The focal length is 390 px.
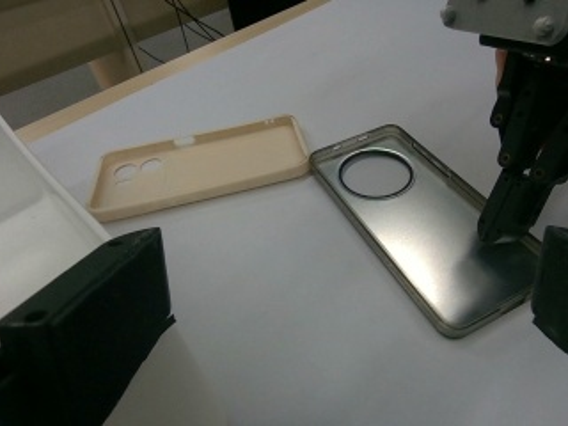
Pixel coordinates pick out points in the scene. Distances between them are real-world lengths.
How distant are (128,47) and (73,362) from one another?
1.834 metres

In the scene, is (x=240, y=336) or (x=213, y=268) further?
(x=213, y=268)

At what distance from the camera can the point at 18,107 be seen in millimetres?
2189

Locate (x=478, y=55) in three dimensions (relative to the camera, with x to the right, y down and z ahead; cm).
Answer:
(21.3, -17.2, 40.2)

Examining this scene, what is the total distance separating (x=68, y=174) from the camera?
1.120 feet

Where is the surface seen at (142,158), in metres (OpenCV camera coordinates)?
(-0.120, -0.046, 0.342)

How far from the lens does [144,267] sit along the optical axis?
84 millimetres

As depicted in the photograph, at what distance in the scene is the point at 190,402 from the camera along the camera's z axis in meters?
0.182

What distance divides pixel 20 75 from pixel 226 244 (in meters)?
1.600

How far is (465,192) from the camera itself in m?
0.255

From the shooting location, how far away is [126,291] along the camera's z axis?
0.077 m

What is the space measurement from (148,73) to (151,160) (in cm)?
26.4

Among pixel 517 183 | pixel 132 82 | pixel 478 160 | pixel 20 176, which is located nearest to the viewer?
pixel 517 183

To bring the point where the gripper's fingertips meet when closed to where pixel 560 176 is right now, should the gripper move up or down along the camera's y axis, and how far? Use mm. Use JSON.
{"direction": "up", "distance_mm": 25}

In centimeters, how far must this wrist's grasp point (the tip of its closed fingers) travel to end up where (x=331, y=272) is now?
11.6

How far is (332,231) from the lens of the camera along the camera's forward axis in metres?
0.247

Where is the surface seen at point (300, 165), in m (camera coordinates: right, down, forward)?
(0.013, -0.035, 0.290)

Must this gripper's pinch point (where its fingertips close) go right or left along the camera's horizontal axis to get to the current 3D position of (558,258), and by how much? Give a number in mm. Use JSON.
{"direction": "right", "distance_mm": 36}

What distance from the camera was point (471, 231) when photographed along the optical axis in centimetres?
23.0

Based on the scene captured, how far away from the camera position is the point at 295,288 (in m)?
0.220

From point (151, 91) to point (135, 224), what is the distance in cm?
22.3

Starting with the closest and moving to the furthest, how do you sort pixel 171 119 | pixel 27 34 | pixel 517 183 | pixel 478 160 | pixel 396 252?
pixel 517 183 → pixel 396 252 → pixel 478 160 → pixel 171 119 → pixel 27 34

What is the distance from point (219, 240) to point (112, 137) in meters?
0.193

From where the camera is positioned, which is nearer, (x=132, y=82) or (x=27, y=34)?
(x=132, y=82)

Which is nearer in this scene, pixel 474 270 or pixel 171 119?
pixel 474 270

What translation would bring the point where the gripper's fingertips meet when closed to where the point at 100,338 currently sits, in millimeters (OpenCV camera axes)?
(-52, 14, -42)

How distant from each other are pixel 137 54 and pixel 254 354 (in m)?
1.763
